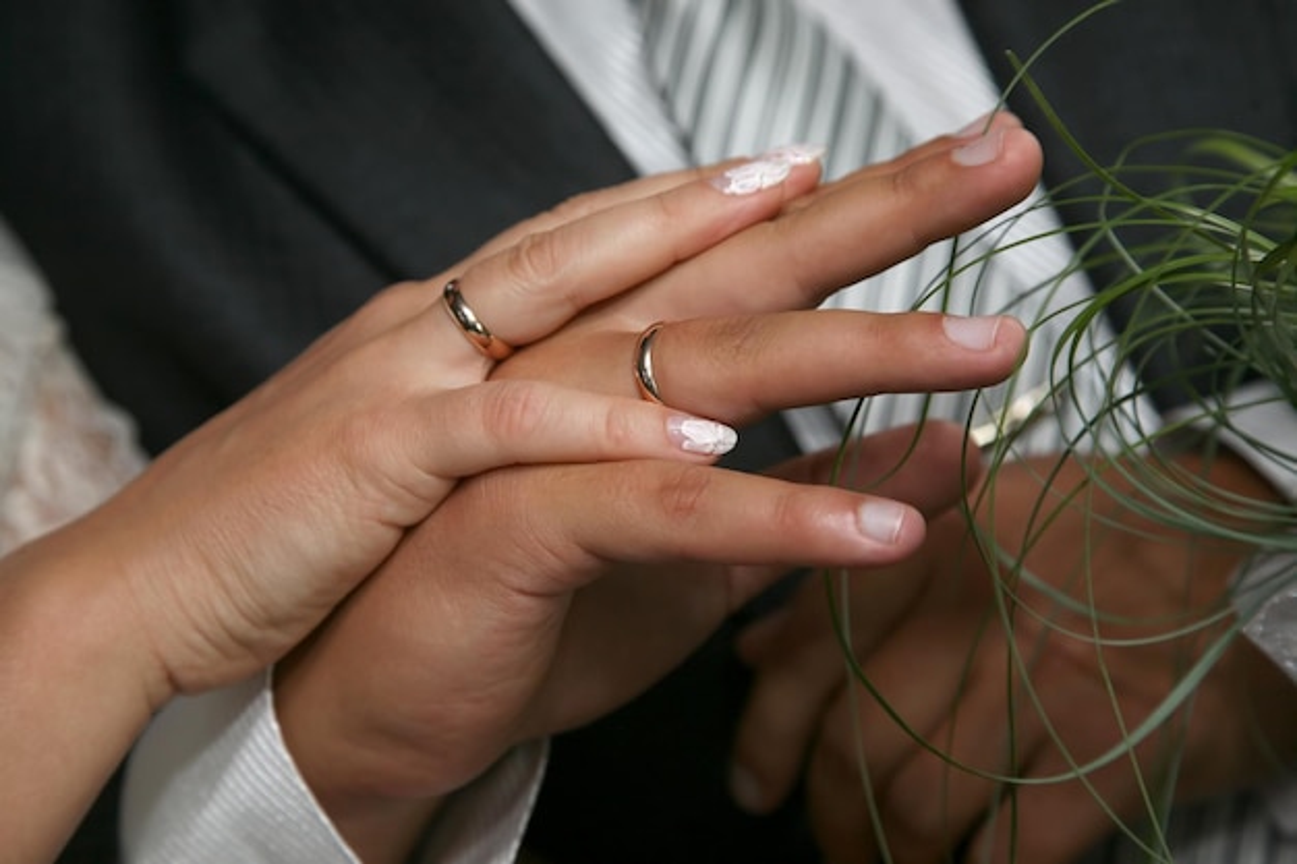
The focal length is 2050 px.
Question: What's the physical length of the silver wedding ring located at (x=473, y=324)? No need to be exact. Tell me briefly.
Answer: About 0.02 m, I think.

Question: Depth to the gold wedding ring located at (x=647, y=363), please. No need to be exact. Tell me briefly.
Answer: Roughly 0.45 m.

